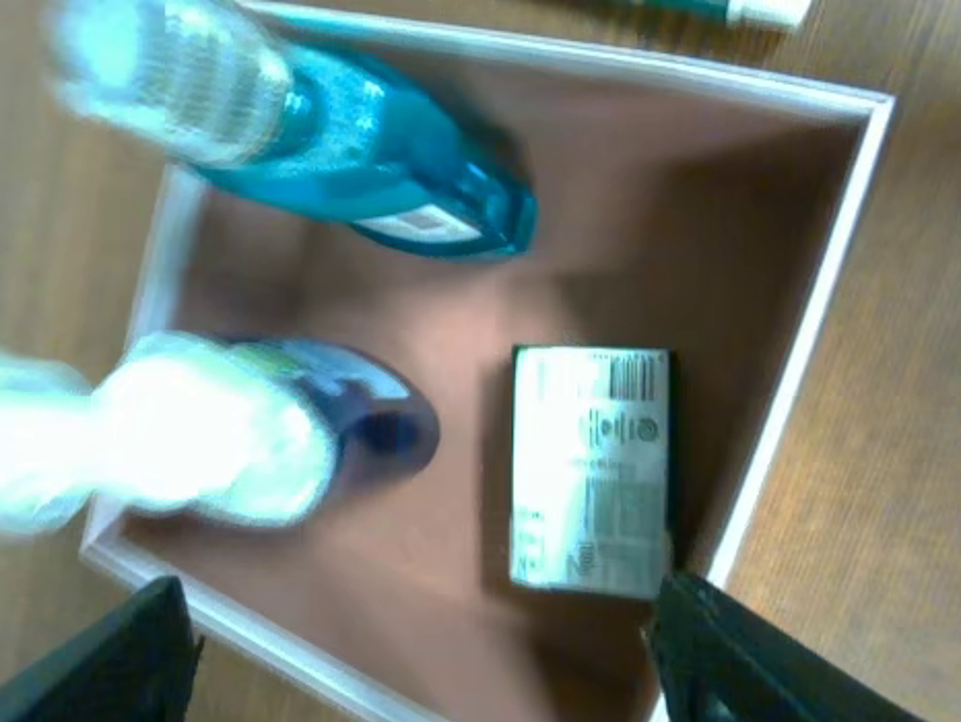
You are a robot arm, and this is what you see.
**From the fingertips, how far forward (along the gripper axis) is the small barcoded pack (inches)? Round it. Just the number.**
5

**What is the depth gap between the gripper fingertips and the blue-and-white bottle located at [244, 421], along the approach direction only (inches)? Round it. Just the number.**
4

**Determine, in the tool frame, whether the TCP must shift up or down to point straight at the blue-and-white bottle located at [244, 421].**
down

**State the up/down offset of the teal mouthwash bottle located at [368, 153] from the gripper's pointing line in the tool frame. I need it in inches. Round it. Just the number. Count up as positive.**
2

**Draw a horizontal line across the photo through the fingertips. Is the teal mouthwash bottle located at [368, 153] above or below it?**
above

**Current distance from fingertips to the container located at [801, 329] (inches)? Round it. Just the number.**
4

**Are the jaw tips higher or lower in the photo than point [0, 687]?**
higher

